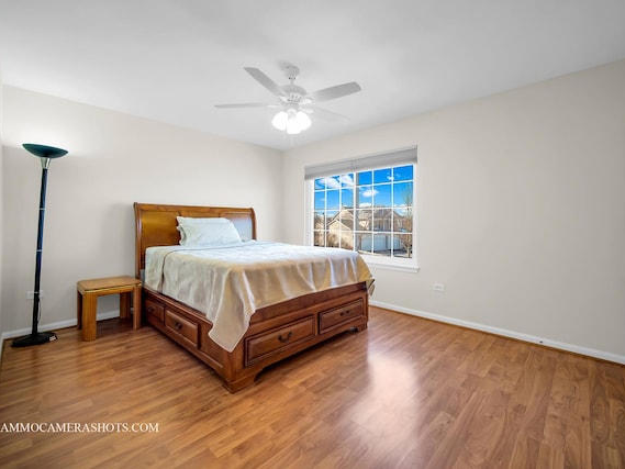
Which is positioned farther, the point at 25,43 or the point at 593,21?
the point at 25,43

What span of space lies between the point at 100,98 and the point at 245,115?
1.49 meters

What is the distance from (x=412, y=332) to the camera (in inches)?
120

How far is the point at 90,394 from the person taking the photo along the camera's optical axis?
199cm

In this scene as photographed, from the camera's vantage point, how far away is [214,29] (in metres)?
2.04

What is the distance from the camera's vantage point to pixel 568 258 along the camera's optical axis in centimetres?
250

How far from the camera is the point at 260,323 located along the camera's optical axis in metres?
2.21

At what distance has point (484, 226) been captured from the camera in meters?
2.98

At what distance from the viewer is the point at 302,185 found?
501cm

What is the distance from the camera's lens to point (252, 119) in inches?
147

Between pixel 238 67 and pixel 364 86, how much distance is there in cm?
116

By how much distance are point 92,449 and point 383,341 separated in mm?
2227

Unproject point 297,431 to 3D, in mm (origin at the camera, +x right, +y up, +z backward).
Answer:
(-81, -1091, -1628)

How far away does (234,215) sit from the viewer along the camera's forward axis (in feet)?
14.8

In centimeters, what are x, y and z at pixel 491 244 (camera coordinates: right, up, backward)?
(185, -10, -294)

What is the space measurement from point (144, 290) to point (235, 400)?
205 centimetres

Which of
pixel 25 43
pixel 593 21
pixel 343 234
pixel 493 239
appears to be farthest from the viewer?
pixel 343 234

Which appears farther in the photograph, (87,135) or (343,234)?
(343,234)

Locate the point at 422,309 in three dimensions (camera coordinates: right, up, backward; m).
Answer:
(1.34, -0.90, -3.49)

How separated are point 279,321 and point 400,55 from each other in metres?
2.31

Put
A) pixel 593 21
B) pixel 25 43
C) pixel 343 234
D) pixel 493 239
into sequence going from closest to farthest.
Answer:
pixel 593 21 < pixel 25 43 < pixel 493 239 < pixel 343 234

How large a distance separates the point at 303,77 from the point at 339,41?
0.58 meters

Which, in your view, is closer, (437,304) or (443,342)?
(443,342)
